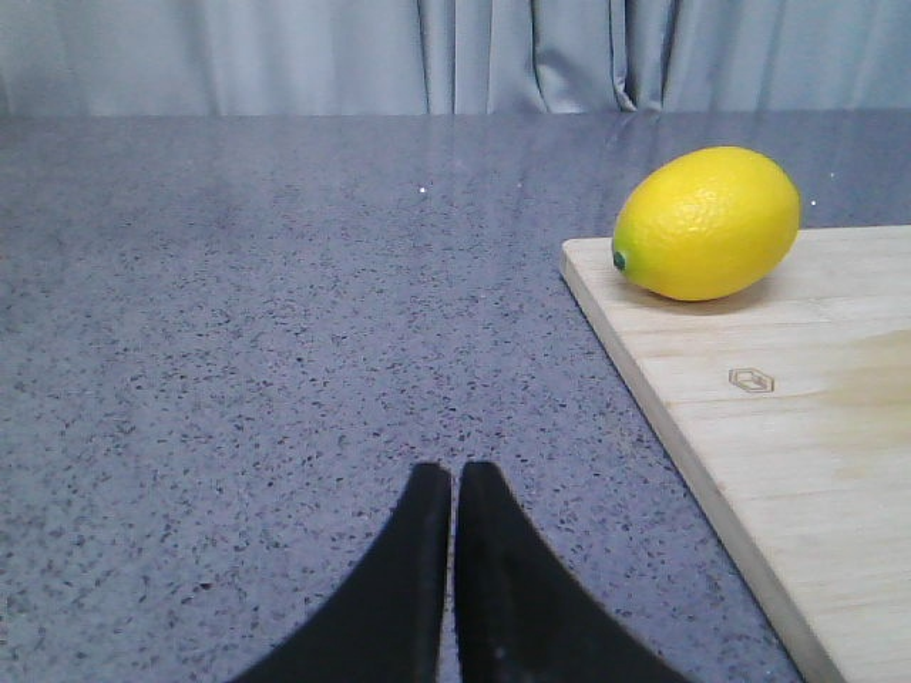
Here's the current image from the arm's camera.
### how wide would u say the lemon at <708, 222> is
About 7.8 cm.

### Find the distance between the lemon at <708, 222> and the camera.
Maybe 29.3 cm.

